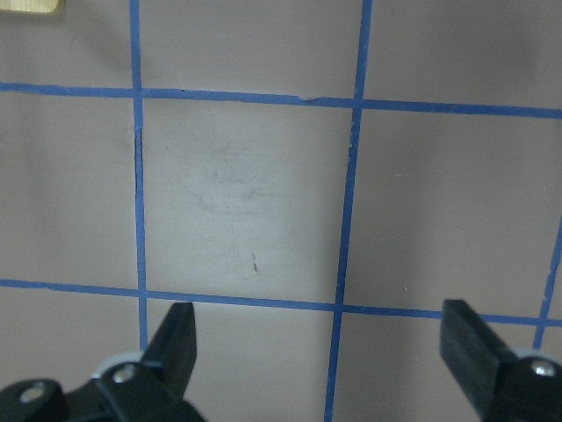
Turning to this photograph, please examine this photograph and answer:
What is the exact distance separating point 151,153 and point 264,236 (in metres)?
0.158

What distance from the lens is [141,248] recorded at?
1.597 ft

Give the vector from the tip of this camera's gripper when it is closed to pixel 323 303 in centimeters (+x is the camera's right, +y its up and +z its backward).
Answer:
(3.1, -7.3, -33.2)

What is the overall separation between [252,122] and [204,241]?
0.486 ft

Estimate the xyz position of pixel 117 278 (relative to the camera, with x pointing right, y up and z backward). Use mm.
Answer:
(-207, -83, -497)

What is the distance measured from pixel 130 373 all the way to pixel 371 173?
385 millimetres

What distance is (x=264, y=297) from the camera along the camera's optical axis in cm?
49.3

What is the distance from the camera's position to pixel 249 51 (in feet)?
1.412

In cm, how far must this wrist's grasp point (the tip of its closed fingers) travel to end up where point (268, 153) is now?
31.3

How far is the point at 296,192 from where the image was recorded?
462mm

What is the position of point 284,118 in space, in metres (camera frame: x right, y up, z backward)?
(-0.004, 0.099, -0.444)

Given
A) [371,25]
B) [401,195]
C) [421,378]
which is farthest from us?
[421,378]

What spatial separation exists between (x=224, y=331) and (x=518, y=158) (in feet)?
1.282

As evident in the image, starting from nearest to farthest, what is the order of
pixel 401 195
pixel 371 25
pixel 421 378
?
pixel 371 25 → pixel 401 195 → pixel 421 378

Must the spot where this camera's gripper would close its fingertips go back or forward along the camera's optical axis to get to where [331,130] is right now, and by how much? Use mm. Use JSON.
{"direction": "forward", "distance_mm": 285}

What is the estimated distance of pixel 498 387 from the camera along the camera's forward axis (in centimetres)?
10.3

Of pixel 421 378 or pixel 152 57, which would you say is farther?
pixel 421 378

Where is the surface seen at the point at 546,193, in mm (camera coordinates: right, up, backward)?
(282, 17, -448)

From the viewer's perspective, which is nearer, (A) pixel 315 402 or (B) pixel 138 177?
(B) pixel 138 177

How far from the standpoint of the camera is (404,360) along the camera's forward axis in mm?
503

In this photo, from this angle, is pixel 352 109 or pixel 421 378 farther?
pixel 421 378

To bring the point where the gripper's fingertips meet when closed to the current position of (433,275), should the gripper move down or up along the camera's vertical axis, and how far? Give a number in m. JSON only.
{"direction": "down", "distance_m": 0.038}

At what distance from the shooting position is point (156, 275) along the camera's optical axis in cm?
49.4

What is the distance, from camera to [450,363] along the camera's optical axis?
13.6 centimetres

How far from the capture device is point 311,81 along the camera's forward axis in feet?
1.424

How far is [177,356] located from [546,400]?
0.312ft

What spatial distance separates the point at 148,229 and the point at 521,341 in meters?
0.461
